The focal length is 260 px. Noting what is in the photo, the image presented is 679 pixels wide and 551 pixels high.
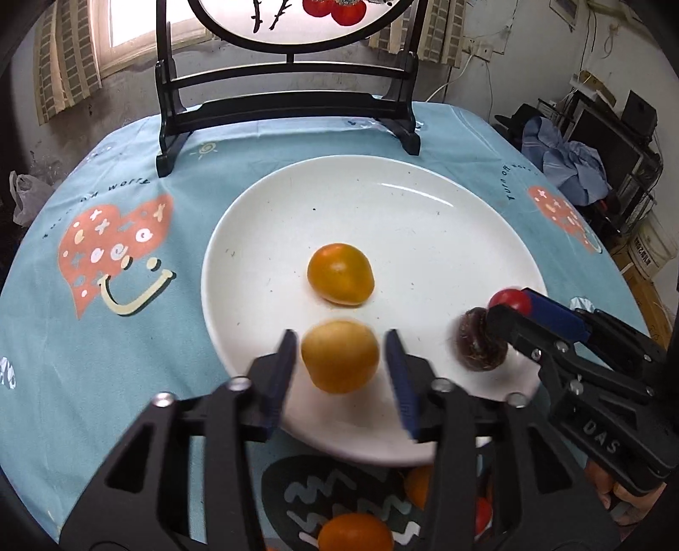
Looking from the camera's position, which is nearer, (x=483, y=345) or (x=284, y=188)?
(x=483, y=345)

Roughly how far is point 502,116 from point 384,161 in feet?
3.768

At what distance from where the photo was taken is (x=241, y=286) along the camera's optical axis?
0.524 feet

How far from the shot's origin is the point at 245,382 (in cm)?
7.7

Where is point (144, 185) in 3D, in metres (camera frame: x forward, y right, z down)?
(0.233, -0.230, -0.098)

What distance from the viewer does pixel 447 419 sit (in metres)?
0.060

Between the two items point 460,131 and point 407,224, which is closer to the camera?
point 407,224

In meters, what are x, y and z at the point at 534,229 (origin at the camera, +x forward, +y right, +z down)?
(0.247, 0.233, -0.047)

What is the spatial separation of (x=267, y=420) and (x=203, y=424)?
0.071ft

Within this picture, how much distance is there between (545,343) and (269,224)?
0.652 feet

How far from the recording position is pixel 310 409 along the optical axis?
0.384 ft

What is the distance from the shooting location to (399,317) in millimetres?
170

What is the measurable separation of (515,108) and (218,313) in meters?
1.487

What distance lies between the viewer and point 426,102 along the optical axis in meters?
0.502

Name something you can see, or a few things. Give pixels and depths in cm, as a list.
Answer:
- round painted screen (288, 106): 31.0 cm
- white plate (424, 221): 23.5 cm
- dark brown fruit (481, 339): 13.9 cm
- red tomato (509, 300): 12.6 cm
- paler yellow fruit (339, 356): 10.8 cm

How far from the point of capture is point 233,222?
0.172 metres

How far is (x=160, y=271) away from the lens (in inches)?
6.83

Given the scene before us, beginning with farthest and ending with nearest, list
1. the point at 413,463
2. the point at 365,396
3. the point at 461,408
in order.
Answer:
1. the point at 365,396
2. the point at 413,463
3. the point at 461,408
